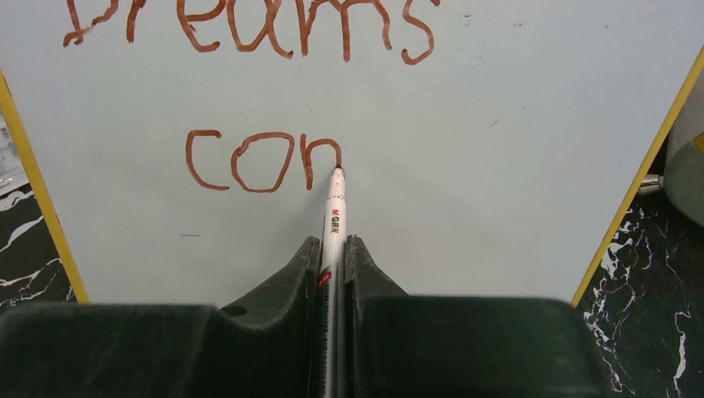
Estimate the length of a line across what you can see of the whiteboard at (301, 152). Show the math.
True size ≈ 33.8 cm
Endpoints: (34, 152), (645, 152)
Size in the image = 645 − 34 = 611 px
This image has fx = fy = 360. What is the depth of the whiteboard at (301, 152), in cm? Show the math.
Depth = focal length × true size ÷ size in the image = 360 × 33.8 ÷ 611 = 19.9 cm
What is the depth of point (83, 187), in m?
0.189
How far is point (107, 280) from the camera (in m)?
0.218
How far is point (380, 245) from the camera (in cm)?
22.8
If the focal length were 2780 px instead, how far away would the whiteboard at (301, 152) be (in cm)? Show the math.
Depth = focal length × true size ÷ size in the image = 2780 × 33.8 ÷ 611 = 153.8 cm
